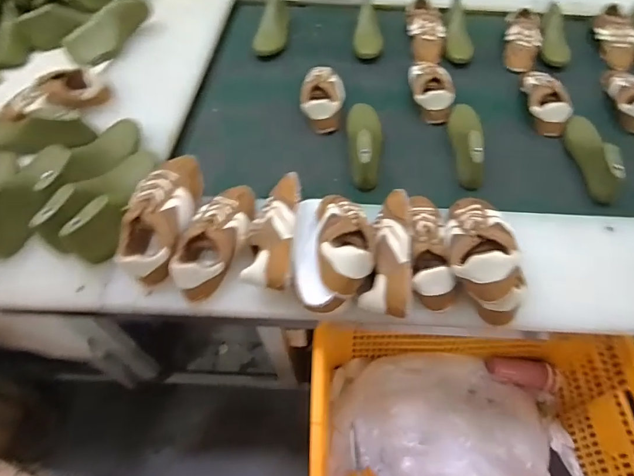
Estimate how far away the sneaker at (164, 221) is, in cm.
74.0
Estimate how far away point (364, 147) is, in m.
0.908
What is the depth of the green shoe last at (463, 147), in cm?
95.8
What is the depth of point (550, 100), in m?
1.024
